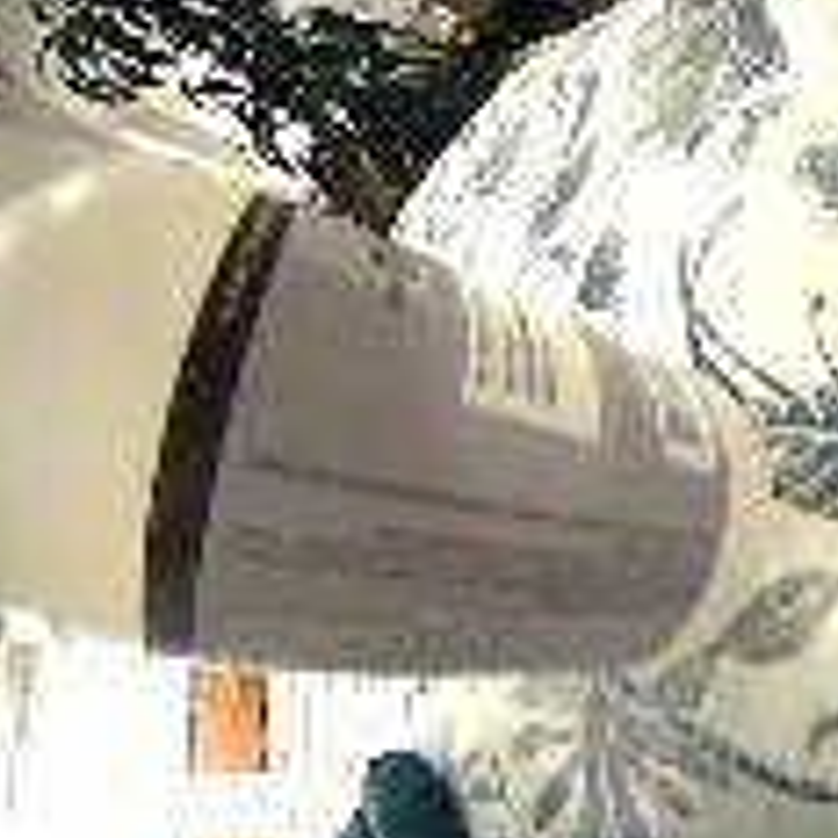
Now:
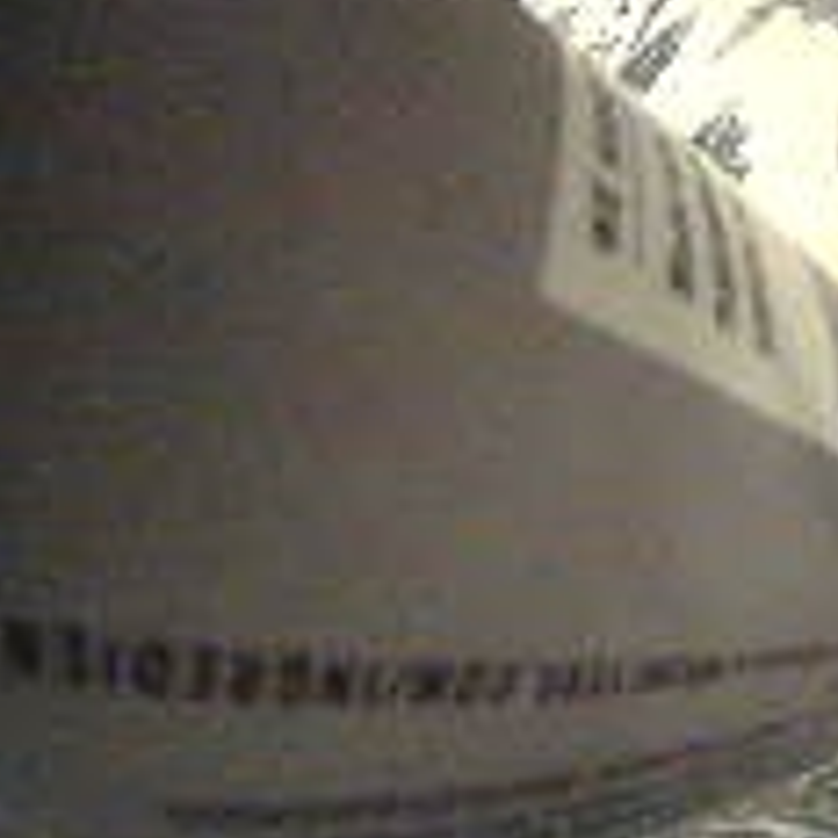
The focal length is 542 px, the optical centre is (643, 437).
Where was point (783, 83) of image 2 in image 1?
[650, 196]
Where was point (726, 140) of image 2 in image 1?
[611, 251]
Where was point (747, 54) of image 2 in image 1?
[630, 172]
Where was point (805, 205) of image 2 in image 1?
[655, 295]
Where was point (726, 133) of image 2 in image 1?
[611, 245]
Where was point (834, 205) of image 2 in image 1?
[671, 292]
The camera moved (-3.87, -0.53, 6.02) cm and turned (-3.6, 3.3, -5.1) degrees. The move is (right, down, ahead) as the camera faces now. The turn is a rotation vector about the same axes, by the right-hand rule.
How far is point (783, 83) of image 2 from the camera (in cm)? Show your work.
In image 1: (650, 196)
Lens distortion: too large to triangulate
Depth by eye ≈ 12.9 cm
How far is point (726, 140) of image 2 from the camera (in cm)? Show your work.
In image 1: (611, 251)
Lens distortion: too large to triangulate
Depth by eye ≈ 13.8 cm
